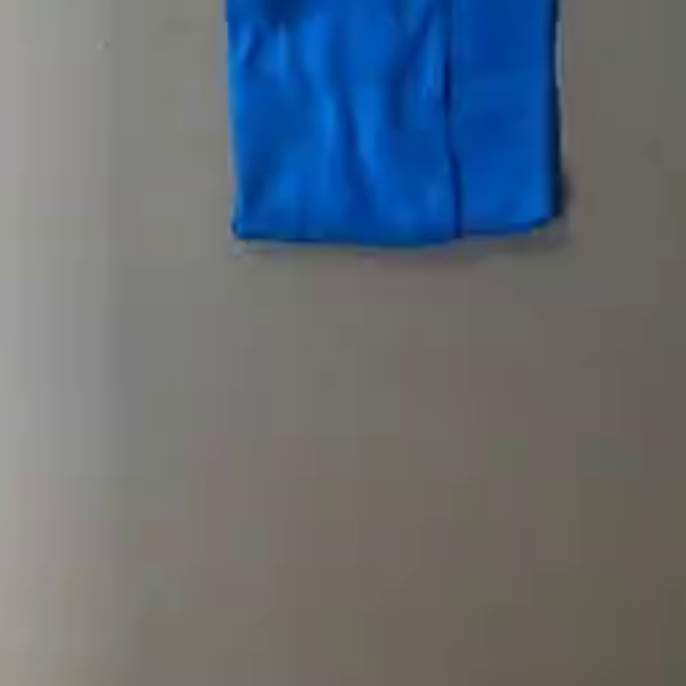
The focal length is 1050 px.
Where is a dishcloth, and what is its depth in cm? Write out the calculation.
Location: (397, 104)
Edges: (225, 69), (558, 56)
Apparent size = √((558 - 225)² + (69 - 56)²) = 333 px
Physical size ≈ 17.6 cm
Distance = focal length · physical size / apparent size = 1050 · 17.6 / 333 = 55.5 cm
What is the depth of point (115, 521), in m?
0.61
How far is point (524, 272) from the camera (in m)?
0.57
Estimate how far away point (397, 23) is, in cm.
54.7
